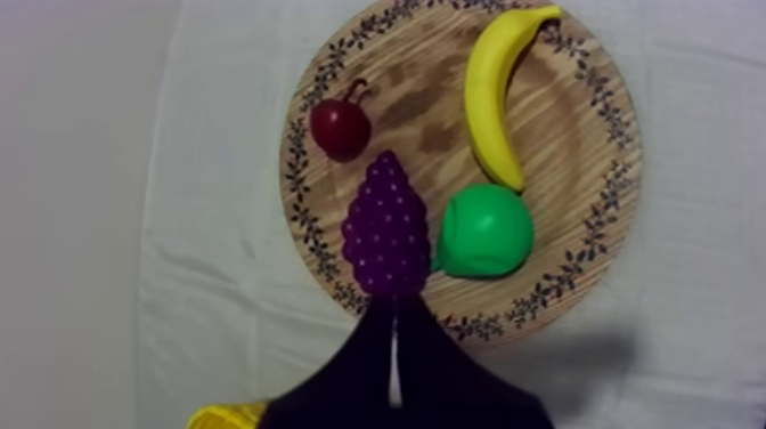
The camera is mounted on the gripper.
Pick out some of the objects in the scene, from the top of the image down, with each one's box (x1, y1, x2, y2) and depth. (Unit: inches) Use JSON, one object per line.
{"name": "round wooden plate", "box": [280, 0, 642, 345], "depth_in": 13.0}
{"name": "yellow object", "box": [464, 6, 562, 192], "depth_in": 12.7}
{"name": "red toy cherry", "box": [310, 79, 372, 161], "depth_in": 14.7}

